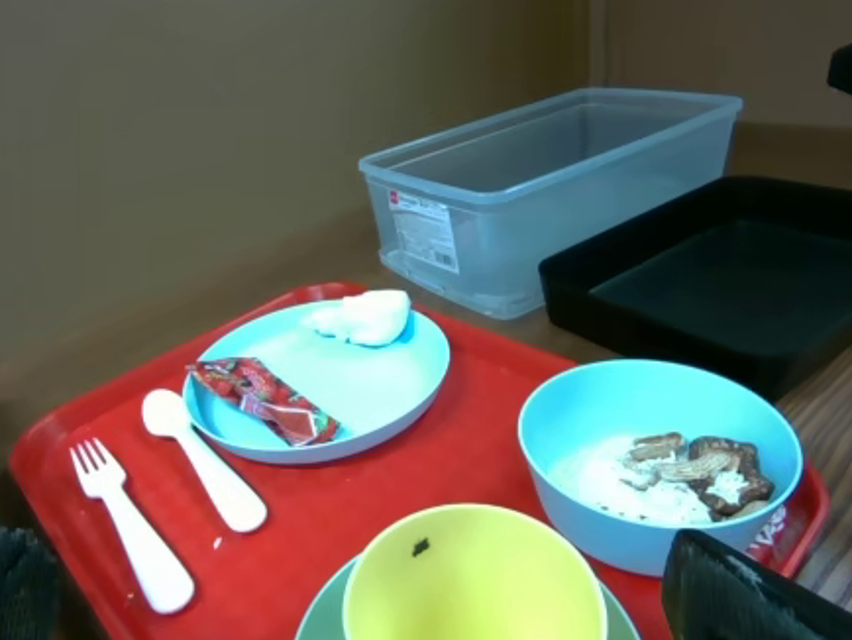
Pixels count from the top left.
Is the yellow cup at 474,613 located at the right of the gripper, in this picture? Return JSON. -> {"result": true}
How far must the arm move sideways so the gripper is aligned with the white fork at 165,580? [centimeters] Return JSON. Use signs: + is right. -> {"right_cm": -9.6}
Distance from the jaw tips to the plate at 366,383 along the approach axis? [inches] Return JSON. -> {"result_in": 12.3}
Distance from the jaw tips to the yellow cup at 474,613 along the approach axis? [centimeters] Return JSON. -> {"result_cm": 9.1}
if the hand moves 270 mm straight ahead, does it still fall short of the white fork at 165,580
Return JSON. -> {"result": false}
